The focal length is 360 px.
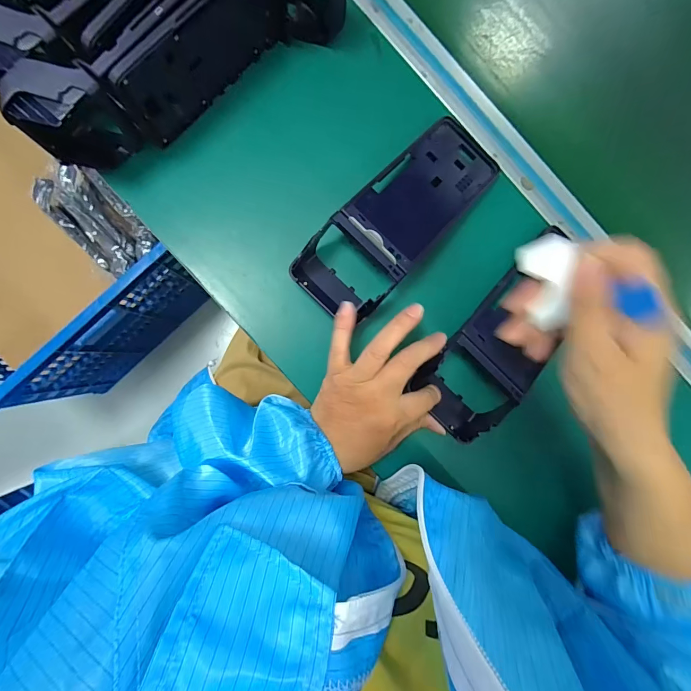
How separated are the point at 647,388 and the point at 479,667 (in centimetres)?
16.2

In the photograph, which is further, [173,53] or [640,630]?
[173,53]

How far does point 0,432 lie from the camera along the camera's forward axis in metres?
1.22

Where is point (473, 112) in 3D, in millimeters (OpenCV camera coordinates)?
(129, -236, 367)

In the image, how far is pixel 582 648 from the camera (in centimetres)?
21.4

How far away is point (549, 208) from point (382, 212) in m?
0.18

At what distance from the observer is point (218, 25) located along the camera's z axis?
29.1cm

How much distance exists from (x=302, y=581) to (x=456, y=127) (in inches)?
15.65

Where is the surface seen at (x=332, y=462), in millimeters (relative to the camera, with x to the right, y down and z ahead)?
(-11, 97, 301)

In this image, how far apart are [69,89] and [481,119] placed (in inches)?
13.91

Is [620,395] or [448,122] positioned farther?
[448,122]

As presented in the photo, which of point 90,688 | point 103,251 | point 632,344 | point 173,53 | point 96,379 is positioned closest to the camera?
point 90,688

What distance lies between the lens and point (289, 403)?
0.33 m

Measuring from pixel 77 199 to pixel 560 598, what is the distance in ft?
3.00

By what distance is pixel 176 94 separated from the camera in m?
0.30

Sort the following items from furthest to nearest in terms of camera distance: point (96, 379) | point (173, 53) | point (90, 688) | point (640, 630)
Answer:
point (96, 379) > point (173, 53) > point (640, 630) > point (90, 688)

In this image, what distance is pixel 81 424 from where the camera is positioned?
1412 mm

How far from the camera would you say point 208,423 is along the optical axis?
0.943 ft

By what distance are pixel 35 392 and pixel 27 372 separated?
0.447ft

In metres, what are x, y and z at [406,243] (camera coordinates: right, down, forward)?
(0.054, -0.091, 0.323)

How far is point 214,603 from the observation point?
0.505 ft

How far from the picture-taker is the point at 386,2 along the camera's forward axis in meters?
0.36

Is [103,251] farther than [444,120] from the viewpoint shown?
Yes
